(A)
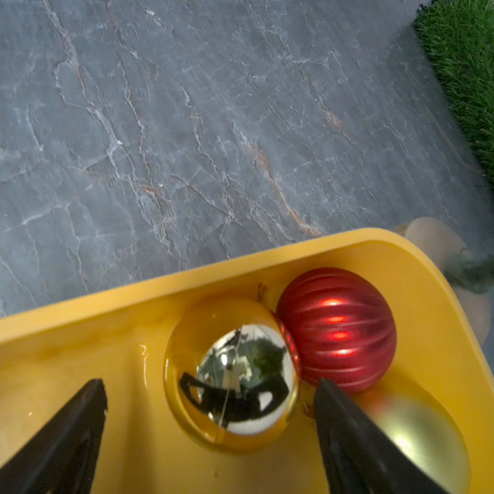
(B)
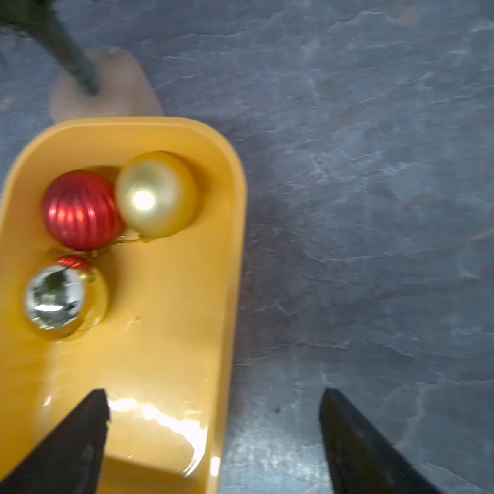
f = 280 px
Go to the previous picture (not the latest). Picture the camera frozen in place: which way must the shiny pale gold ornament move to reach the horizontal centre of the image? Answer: Left.
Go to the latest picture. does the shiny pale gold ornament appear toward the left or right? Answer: Left.
